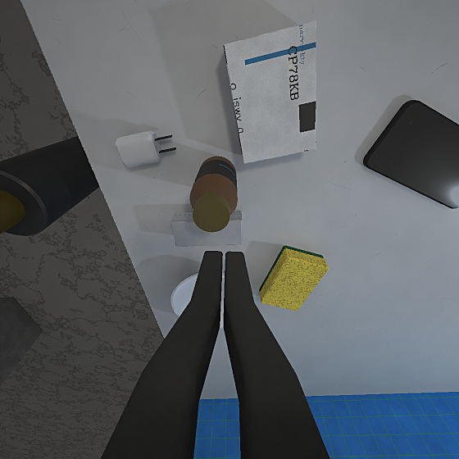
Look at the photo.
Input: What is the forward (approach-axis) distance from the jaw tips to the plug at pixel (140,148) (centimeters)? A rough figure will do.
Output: 16 cm.
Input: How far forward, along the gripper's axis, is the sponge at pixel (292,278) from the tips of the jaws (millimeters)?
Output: Around 162 mm to go.
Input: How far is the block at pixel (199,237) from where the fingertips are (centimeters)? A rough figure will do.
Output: 19 cm, roughly.
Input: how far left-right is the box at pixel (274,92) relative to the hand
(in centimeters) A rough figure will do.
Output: 4 cm to the right, roughly.
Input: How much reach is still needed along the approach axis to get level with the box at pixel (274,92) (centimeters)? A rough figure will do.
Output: Something like 15 cm.
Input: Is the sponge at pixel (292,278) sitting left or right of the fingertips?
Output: For the sponge at pixel (292,278), it's right.
